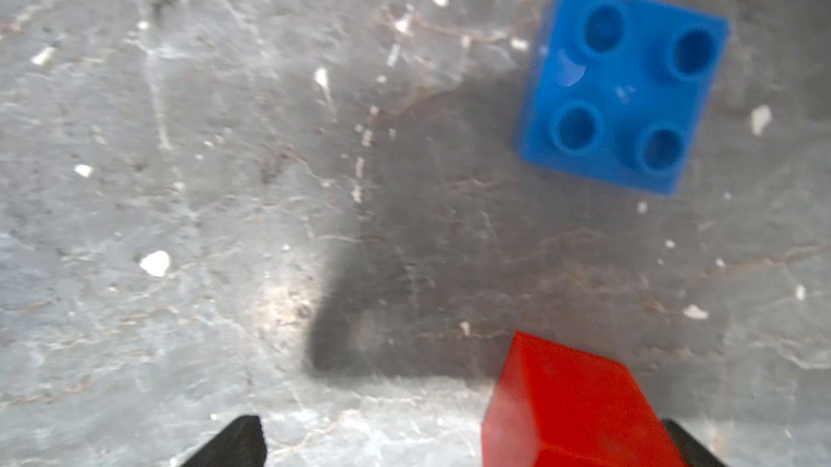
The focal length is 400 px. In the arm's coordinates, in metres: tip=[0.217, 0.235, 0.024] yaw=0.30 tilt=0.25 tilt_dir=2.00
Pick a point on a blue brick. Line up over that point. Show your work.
Blue brick: pixel (626, 55)
Spot straight below the gripper: (465, 388)
Offset right in the image ≈ 0.030 m
Offset up in the image ≈ 0.080 m
Image right, in the arm's axes = (cos(yaw), sin(yaw)) = (cos(0.30), sin(0.30)) = (0.955, 0.296)
Image up, in the arm's axes = (-sin(yaw), cos(yaw)) = (-0.296, 0.955)
Move = offset right * image right + offset up * image up = 0.030 * (0.955, 0.296) + 0.080 * (-0.296, 0.955) = (0.005, 0.085) m
Goal = tip + move = (0.217, 0.235) + (0.005, 0.085) = (0.222, 0.320) m
Distance to move = sqrt(0.005^2 + 0.085^2) = 0.085 m
Lined up before the move (within 0.02 m)? 0.085 >= 0.02, so no
